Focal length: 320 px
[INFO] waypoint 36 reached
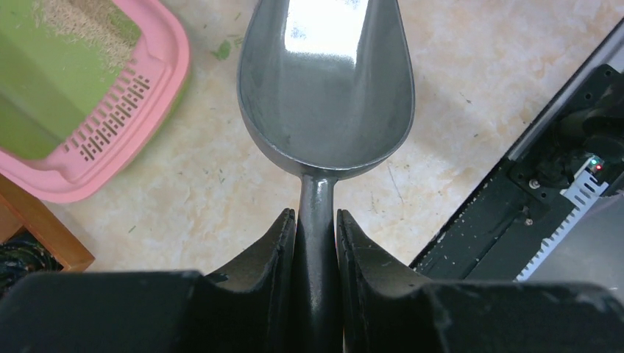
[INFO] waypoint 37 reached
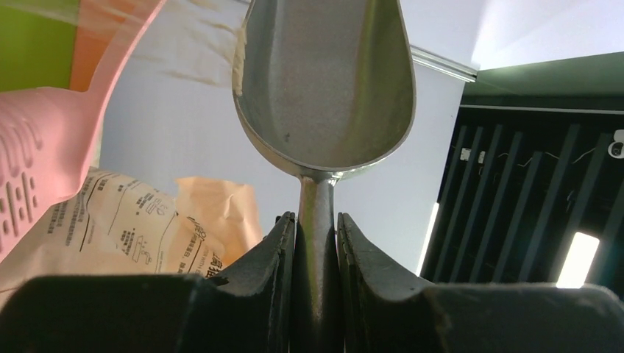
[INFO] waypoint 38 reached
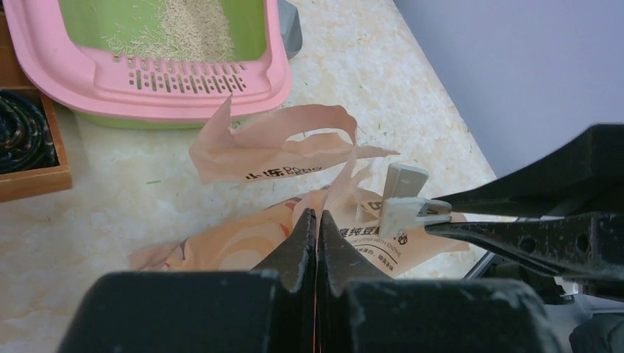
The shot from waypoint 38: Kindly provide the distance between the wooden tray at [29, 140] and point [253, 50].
0.281 meters or so.

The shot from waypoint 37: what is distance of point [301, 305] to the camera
Point [301, 305] sits about 0.105 meters away.

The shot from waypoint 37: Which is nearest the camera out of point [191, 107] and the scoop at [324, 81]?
The scoop at [324, 81] is closer to the camera.

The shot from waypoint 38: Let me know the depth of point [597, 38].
Estimated at 0.649 meters.

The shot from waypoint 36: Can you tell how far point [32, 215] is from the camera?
Roughly 0.439 meters.

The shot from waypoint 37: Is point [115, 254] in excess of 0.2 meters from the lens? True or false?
True.

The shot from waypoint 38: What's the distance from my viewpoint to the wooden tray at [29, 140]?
About 0.277 meters.

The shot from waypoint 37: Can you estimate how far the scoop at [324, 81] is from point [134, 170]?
0.701 meters

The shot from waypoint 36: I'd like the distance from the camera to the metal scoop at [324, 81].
Around 0.165 meters.

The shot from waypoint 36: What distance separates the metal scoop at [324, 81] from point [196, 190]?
My estimate is 0.356 meters.

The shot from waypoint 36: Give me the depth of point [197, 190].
0.464 meters.

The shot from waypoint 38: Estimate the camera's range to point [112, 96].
The depth is 0.291 meters.

